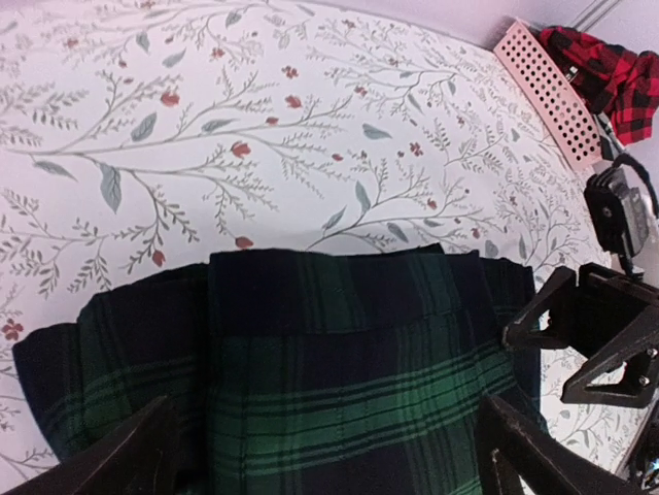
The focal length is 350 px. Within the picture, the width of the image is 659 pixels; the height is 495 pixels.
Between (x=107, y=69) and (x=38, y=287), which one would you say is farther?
(x=107, y=69)

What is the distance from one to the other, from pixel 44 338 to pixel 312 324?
0.426 ft

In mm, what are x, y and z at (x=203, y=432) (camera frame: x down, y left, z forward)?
(88, 57, 140)

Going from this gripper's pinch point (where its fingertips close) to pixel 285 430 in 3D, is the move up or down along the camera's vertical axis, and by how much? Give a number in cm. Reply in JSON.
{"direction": "down", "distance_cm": 3.3}

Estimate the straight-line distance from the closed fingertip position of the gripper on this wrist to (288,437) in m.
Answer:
0.063

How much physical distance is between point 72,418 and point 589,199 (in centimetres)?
29.6

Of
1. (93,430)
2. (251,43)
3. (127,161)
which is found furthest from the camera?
(251,43)

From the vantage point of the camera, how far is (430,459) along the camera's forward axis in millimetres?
166

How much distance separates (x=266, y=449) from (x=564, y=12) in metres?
0.828

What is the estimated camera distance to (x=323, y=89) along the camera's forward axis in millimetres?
311

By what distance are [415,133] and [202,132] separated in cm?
20.8

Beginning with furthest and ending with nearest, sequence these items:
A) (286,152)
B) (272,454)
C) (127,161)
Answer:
(286,152)
(127,161)
(272,454)

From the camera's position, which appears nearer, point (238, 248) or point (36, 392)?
point (36, 392)

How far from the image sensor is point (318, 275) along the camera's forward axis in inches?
6.84

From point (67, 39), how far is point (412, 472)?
427 millimetres

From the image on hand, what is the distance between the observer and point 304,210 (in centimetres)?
25.5

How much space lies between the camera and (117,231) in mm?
196

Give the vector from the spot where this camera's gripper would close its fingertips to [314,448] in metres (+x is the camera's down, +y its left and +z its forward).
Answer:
(0.045, 0.006, 0.052)

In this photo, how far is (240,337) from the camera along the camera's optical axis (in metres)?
0.150

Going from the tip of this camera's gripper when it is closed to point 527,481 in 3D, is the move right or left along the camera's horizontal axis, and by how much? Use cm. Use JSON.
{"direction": "right", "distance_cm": 4.8}

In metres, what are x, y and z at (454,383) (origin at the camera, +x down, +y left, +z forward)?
(0.087, -0.079, 0.196)

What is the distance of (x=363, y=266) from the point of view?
7.66 inches

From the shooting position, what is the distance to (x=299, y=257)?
0.568ft

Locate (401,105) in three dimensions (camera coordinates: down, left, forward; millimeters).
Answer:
(-144, -79, 347)

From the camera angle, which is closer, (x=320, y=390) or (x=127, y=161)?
(x=320, y=390)

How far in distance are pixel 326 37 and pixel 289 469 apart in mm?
393

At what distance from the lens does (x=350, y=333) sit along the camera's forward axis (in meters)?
0.171
